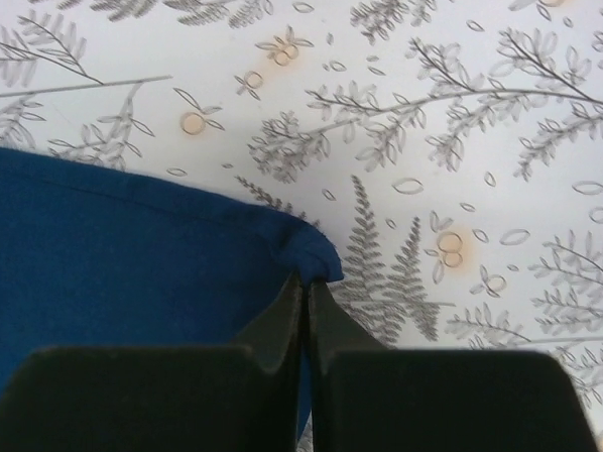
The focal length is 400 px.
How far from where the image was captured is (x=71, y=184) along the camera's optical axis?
0.152 m

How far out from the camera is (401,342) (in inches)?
6.10

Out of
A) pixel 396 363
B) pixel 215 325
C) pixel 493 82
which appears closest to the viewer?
pixel 396 363

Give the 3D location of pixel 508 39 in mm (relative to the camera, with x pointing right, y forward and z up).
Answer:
(73, 138, 66)

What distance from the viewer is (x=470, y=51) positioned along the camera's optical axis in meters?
0.139

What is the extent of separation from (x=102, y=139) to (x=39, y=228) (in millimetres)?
44

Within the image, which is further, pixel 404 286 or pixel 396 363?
pixel 404 286

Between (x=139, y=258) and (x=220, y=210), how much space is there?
0.038 meters

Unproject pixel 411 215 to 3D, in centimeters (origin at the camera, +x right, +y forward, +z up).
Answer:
(4.1, 14.8, 0.4)

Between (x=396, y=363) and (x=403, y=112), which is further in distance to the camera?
(x=403, y=112)

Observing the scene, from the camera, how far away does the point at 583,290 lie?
0.148 meters

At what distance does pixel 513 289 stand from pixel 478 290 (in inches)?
0.53

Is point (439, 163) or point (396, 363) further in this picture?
point (439, 163)

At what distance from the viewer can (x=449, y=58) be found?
139 mm

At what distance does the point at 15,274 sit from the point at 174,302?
0.218ft

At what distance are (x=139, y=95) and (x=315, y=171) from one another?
0.071 metres

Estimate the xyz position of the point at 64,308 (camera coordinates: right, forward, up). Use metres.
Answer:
(-0.098, 0.163, -0.034)

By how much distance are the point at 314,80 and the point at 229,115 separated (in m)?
0.033

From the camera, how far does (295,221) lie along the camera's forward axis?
15.0 centimetres

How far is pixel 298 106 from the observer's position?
0.475ft

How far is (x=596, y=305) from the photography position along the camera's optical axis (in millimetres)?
149

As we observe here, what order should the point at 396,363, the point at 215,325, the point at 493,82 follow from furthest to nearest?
the point at 215,325, the point at 493,82, the point at 396,363

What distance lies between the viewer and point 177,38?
14.4 cm
